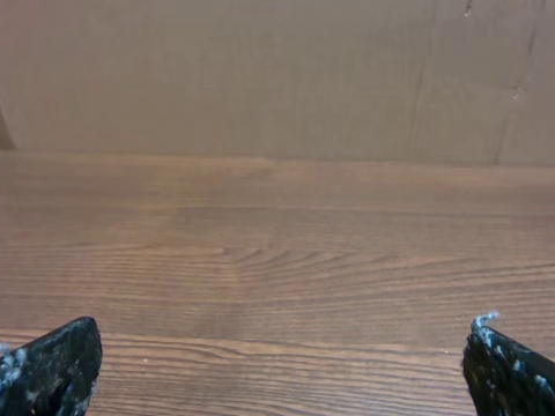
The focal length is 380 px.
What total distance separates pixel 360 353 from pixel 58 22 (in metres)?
0.610

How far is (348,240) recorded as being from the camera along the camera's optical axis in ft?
1.378

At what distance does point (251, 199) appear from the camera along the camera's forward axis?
1.654ft

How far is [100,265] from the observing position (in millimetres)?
389

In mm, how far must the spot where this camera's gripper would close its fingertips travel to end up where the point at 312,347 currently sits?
218

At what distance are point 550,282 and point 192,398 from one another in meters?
0.346

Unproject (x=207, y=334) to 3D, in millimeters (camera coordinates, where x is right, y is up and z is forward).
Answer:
(-57, -104, 309)

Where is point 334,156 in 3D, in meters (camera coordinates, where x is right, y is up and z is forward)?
(0.096, 0.085, 0.623)

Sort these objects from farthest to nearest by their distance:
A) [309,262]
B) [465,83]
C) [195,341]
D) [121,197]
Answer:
1. [465,83]
2. [121,197]
3. [309,262]
4. [195,341]

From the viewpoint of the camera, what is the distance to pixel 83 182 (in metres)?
0.557

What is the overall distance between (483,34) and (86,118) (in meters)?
0.625

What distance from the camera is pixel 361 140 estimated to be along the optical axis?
60.6cm

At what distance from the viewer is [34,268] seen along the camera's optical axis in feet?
1.263

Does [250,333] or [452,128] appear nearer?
[250,333]

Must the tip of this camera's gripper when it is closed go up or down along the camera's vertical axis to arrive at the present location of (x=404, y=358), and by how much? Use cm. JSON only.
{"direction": "down", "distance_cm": 8.3}

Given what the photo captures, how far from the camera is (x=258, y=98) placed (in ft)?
1.927

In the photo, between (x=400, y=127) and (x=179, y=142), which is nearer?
(x=400, y=127)

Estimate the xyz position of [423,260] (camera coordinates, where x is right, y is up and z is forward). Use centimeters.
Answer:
(15.4, -5.5, 39.0)

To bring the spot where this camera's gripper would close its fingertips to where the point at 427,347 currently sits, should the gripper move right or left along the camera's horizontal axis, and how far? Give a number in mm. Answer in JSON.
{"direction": "right", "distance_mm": 118}

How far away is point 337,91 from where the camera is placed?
22.51 inches

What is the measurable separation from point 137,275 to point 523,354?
1.168 feet

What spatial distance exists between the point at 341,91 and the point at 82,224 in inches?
15.87

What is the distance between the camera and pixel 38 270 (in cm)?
38.3

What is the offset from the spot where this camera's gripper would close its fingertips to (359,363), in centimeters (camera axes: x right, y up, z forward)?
(6.1, -8.5, 18.9)

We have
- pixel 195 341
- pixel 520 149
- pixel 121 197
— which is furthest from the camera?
pixel 520 149

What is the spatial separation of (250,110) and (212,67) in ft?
0.278

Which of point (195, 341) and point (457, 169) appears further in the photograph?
point (457, 169)
